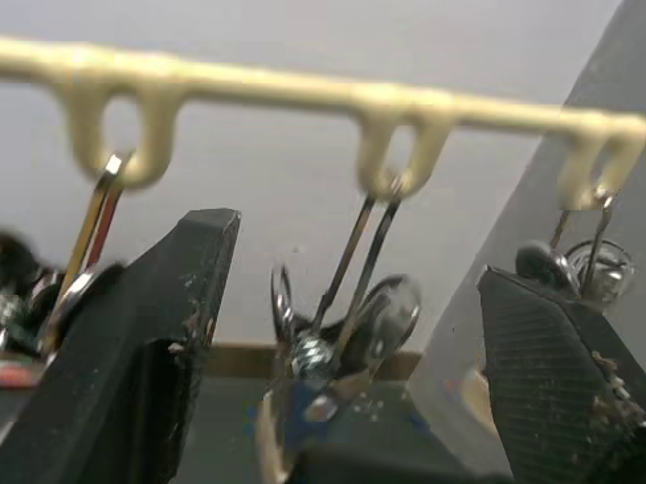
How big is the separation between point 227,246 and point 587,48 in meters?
0.918

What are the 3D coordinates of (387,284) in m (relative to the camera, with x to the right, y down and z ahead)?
(0.014, 0.009, 0.113)

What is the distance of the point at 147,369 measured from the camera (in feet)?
0.217

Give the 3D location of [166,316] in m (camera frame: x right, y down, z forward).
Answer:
(-0.020, 0.010, 0.067)

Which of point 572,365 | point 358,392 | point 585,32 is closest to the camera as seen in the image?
point 572,365

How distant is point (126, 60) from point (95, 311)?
42mm

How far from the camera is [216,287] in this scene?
80mm

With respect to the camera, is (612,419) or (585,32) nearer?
(612,419)

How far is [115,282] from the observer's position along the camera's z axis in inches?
2.90

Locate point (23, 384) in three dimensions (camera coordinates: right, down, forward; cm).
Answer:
(-45.7, 21.7, 79.6)

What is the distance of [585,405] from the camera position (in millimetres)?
70

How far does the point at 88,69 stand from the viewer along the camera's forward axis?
0.080m

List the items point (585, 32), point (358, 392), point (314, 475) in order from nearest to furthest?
point (314, 475) < point (358, 392) < point (585, 32)

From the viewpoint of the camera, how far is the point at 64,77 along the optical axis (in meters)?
0.080

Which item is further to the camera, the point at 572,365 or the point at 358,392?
the point at 358,392

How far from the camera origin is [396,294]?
111mm

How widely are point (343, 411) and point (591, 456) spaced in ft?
0.181

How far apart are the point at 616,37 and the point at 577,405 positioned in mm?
935

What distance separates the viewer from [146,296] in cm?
7.1

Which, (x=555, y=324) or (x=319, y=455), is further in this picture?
(x=555, y=324)

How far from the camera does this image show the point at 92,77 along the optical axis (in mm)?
80

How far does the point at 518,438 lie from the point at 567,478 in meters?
0.012
